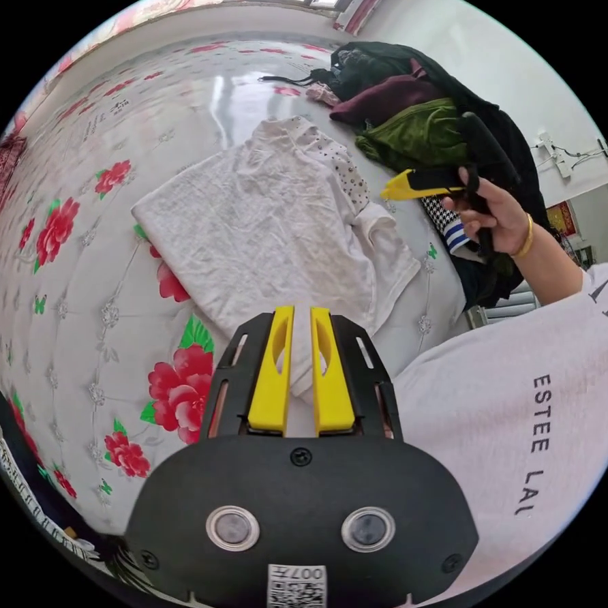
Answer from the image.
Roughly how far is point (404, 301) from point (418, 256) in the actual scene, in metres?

about 0.111 m

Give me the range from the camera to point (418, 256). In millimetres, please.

about 335 mm

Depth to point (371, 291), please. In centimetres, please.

about 27.2 cm

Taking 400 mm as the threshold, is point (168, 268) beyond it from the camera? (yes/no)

no

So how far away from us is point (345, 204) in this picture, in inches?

about 11.6 in

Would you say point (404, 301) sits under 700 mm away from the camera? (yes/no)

yes

